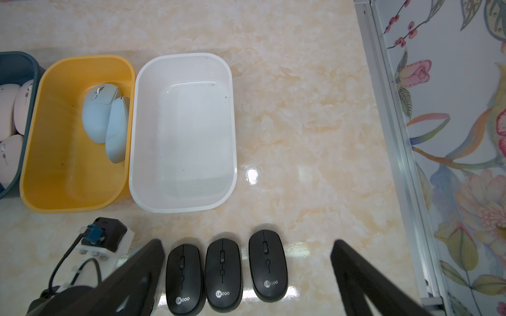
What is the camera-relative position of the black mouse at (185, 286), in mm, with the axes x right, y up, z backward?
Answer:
(-93, -190, -266)
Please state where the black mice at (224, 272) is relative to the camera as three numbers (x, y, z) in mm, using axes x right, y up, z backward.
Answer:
(-35, -173, -271)
